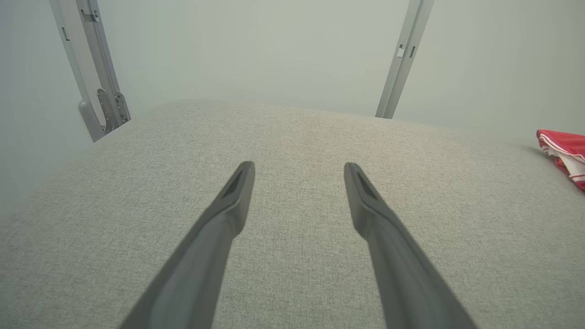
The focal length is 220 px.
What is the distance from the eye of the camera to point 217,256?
0.068 meters

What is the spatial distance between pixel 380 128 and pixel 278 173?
0.846ft

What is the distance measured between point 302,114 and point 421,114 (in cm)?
58.3

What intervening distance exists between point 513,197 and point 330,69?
0.607 meters

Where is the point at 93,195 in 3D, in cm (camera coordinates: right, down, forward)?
(-22.4, 4.3, 24.2)

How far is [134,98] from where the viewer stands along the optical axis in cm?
83.6

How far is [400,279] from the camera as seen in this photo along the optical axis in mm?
59

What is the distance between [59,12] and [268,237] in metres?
0.870

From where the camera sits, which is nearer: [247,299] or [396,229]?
[396,229]

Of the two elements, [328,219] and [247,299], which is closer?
[247,299]

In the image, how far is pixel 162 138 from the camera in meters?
0.348

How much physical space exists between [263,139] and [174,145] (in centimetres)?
13.3

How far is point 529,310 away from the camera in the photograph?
0.604 ft

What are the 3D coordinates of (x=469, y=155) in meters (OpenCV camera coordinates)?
(0.308, -0.003, 0.378)

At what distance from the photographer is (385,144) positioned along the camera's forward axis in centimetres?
38.0

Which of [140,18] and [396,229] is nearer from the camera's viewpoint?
[396,229]

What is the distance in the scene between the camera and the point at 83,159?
299 mm

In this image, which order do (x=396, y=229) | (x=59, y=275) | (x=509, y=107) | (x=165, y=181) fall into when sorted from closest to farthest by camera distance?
(x=396, y=229) → (x=59, y=275) → (x=165, y=181) → (x=509, y=107)

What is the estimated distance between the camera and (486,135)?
0.480m

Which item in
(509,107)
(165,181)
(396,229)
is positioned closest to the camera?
(396,229)

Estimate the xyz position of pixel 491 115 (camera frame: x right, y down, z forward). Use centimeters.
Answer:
(74.7, -15.7, 80.7)

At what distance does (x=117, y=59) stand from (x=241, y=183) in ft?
3.158

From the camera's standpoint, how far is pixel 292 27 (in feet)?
2.258
